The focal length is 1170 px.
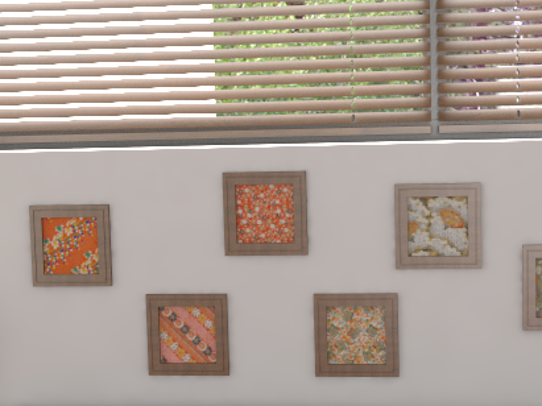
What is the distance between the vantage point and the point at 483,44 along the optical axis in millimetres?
2952

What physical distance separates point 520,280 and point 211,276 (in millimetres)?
733

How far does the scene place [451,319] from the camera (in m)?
2.74

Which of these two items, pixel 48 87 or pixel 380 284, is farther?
pixel 48 87

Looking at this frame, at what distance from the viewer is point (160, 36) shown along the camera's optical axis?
3144 mm

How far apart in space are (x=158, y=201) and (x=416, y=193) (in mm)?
619

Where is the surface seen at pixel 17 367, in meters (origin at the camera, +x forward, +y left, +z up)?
(2.92, 0.63, -0.41)

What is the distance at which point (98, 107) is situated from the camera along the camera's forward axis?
10.3 feet

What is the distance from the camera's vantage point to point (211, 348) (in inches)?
112

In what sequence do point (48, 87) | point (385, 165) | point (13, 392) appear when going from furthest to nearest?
point (48, 87)
point (13, 392)
point (385, 165)

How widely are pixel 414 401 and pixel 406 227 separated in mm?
418

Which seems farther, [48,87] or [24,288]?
[48,87]

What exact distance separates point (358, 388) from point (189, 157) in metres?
0.68

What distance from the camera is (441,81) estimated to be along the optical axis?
302 centimetres

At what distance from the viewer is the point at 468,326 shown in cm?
273

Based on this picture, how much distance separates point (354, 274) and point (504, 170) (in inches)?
16.8

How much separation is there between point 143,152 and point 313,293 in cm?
53

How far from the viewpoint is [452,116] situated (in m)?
2.97

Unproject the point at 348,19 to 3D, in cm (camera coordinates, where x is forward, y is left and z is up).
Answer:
(301, -20, 47)

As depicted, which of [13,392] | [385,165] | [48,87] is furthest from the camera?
[48,87]

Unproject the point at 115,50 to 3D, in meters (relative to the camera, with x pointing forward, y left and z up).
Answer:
(3.17, 0.42, 0.41)

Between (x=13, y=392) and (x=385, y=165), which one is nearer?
(x=385, y=165)

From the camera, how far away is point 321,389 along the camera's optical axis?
280cm
